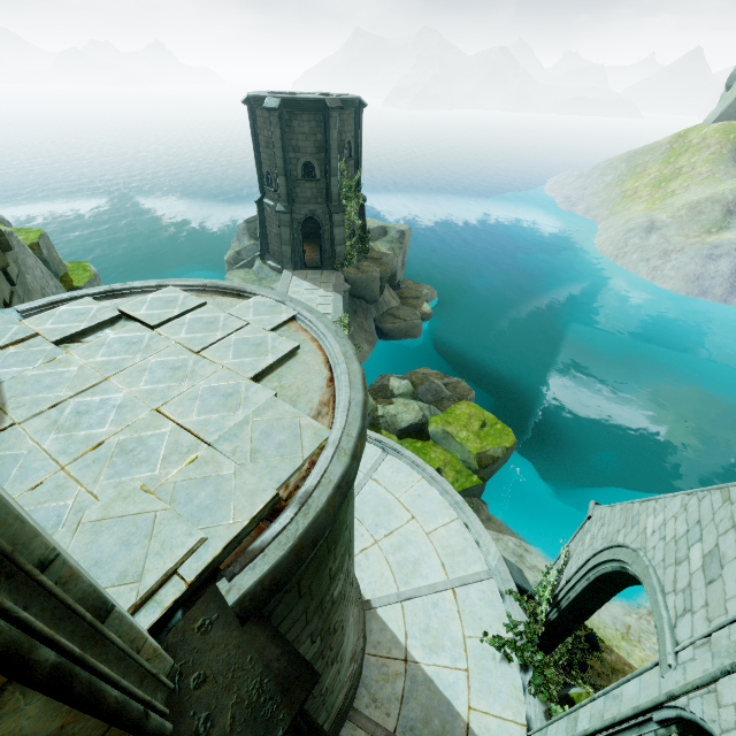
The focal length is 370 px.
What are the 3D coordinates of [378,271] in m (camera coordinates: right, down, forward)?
(0.80, -7.01, 26.88)

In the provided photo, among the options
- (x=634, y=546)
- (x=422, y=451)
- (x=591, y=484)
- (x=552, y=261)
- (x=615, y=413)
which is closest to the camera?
(x=634, y=546)

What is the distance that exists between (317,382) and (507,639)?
8.64 m

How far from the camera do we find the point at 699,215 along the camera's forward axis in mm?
39875

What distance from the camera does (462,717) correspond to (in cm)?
799

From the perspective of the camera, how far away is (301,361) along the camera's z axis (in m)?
4.77

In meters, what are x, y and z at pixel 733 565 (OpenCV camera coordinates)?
(3.89, 2.10, 3.92)

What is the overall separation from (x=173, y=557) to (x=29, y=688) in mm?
1609

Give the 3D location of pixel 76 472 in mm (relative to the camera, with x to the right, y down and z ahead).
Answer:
(-2596, 927, 3277)

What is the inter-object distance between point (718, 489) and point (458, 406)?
14.1 metres

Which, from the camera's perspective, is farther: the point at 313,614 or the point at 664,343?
the point at 664,343

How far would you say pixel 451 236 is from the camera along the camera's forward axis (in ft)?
219

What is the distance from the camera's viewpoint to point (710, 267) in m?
35.8

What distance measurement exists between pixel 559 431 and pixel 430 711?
84.5 ft

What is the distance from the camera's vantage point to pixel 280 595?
3020 mm

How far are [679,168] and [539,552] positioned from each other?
5979 cm

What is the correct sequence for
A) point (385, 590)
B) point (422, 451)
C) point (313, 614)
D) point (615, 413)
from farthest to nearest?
point (615, 413) > point (422, 451) > point (385, 590) > point (313, 614)

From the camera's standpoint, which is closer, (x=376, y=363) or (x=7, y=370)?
(x=7, y=370)

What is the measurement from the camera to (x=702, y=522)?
4.82 m

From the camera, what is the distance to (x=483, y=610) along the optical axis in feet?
31.6

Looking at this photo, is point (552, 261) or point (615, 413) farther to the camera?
point (552, 261)

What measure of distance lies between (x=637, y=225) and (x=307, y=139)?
39863mm

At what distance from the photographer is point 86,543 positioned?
2.71 m
